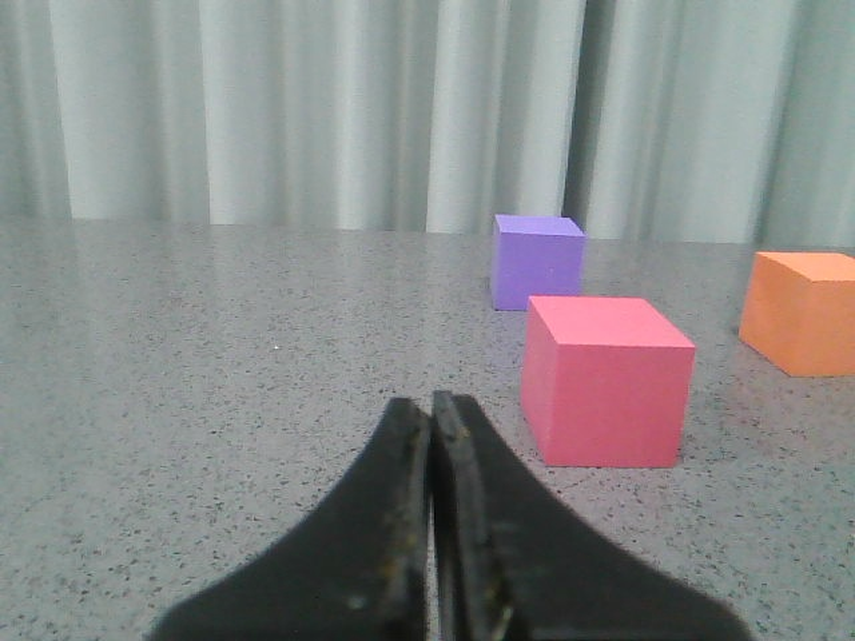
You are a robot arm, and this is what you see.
With a barrier placed midway between the red-pink cube @ (607, 363) and the orange cube @ (799, 299), which side of it in the image, left or right, would the arm reach to grab the red-pink cube @ (607, 363)? -> Left
Suppose a half-photo thumbnail must include the orange cube @ (799, 299). Which half, left or right, should it show? -> Right
Suppose a cable pulls the purple cube @ (539, 250) and the red-pink cube @ (607, 363) toward the lens at the same speed. Does the purple cube @ (539, 250) arrive first? -> No
If the arm drove the camera straight at either of the red-pink cube @ (607, 363) or the purple cube @ (539, 250) at the same speed, which would leave more time to stop before impact? -> The purple cube
